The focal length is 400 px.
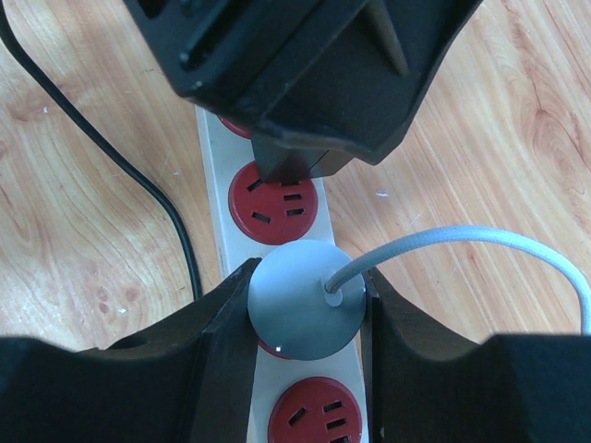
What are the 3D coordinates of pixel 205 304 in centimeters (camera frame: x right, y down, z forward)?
(-2.3, 2.1, 10.3)

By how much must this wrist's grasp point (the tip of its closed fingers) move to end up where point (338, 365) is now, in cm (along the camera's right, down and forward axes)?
(1.0, 3.5, -0.1)

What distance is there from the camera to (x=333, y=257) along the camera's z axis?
121 millimetres

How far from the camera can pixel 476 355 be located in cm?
3.8

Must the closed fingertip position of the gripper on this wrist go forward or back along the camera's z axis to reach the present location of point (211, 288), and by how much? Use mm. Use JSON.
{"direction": "forward", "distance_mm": 30}

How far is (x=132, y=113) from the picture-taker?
0.187m

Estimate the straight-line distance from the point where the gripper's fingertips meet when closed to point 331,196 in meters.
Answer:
0.063

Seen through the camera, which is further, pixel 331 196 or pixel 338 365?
pixel 331 196

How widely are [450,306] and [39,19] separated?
240 millimetres

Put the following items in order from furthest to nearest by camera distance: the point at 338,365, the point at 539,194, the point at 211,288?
the point at 539,194 > the point at 211,288 > the point at 338,365

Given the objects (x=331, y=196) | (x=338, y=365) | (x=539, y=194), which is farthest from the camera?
(x=539, y=194)

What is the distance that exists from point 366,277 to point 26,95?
16.3 centimetres

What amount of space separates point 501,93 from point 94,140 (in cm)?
23.7

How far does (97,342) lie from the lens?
164 mm

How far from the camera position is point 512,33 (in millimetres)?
261

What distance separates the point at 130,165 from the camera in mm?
176

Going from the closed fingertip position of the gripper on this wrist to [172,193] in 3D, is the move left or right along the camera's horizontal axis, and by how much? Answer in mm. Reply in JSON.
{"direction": "left", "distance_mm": 61}

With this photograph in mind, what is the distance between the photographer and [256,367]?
14.0 centimetres

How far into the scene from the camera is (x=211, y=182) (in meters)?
0.160

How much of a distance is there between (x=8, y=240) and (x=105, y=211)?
0.036 metres

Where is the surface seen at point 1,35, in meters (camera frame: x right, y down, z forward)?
(-0.126, -0.080, 0.179)

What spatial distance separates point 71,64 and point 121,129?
0.037 metres

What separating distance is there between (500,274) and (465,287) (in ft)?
0.086

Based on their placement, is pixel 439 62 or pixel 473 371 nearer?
pixel 473 371

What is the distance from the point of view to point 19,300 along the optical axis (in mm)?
161

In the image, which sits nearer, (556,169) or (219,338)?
(219,338)

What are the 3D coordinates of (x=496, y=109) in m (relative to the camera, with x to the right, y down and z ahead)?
(0.129, -0.072, 0.243)
